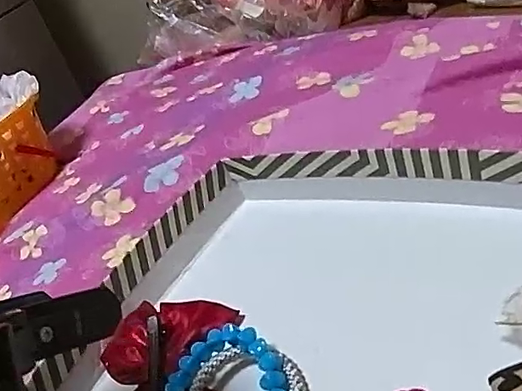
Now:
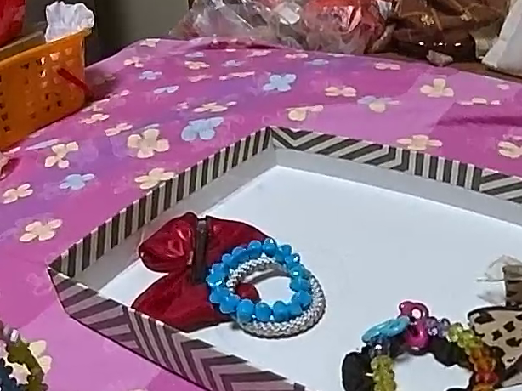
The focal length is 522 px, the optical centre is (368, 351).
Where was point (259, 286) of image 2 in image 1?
[229, 386]
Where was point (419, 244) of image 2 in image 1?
[419, 273]
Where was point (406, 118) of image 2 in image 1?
[389, 93]
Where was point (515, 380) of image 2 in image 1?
out of view
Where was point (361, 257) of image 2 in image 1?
[348, 313]
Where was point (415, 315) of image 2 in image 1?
out of view
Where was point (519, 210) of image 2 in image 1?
out of view
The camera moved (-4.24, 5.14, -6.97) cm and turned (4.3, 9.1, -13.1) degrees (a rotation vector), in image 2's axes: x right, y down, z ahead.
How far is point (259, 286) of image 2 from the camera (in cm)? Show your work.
Same point in image 1: (229, 386)
Lens distortion: small
Without the rotation = (229, 386) rotated by (-4.3, -9.1, 13.1) degrees = (126, 384)
Shift in x = 126 - 259 = -133 px
Pixels from centre = 126 - 368 = -242 px
Depth = (focal length * move right - pixels from centre * move ahead) / shift = (522 * (-4.24) - (-242) * (-6.97)) / (-133) = (-2213.28 - 1686.74) / (-133) = -3900.02 / (-133) = 29.3 cm
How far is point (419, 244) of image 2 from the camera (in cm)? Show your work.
Same point in image 1: (419, 273)
Lens distortion: small
Without the rotation = (419, 273) rotated by (-4.3, -9.1, 13.1) degrees = (348, 317)
Shift in y = 317 - 244 = 73 px
Pixels from centre = 317 - 351 = -34 px
Depth = (focal length * move down - pixels from centre * move ahead) / shift = (522 * 5.14 - (-34) * (-6.97)) / 73 = (2683.08 - 236.98) / 73 = 2446.1 / 73 = 33.5 cm
